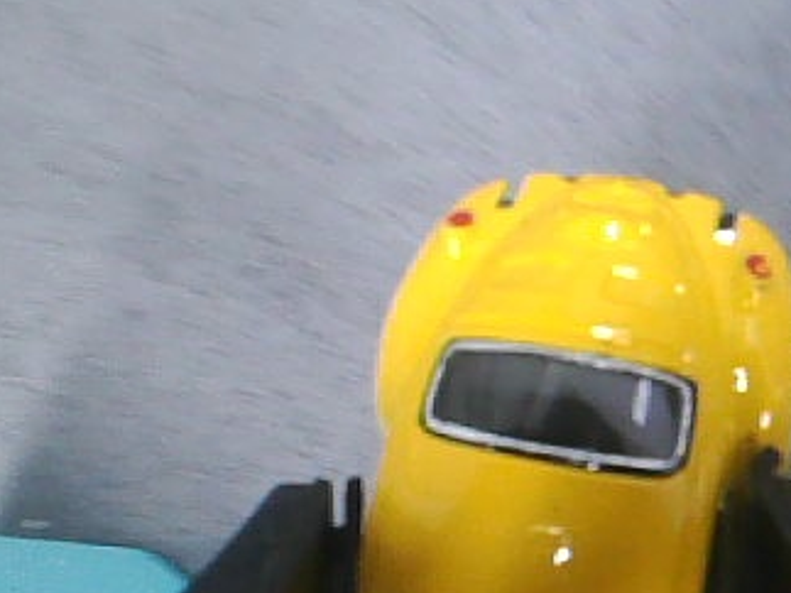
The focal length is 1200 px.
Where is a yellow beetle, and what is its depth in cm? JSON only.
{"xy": [586, 376], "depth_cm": 11.4}
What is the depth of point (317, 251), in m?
0.326
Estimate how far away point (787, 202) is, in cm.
27.5
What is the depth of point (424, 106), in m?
0.318
